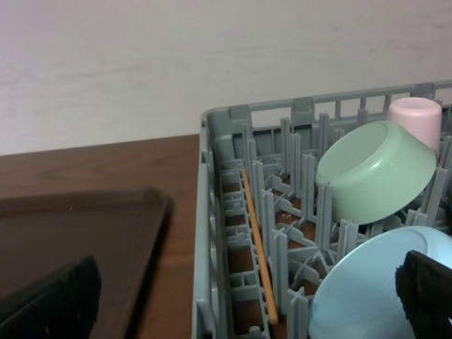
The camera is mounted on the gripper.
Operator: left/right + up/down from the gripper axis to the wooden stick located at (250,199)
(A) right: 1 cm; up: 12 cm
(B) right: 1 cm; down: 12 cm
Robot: B
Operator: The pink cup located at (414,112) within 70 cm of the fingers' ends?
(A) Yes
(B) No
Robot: A
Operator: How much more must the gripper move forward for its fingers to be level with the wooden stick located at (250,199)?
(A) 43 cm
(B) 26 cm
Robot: B
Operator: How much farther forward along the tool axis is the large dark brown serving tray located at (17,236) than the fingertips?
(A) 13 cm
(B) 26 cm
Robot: B
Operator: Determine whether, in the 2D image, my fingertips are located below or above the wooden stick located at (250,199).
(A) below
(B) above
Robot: A
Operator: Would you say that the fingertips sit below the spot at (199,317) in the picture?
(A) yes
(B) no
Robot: B
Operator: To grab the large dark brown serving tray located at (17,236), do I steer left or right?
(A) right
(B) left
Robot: B
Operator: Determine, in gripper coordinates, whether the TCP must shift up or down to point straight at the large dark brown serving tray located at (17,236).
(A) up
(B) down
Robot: B
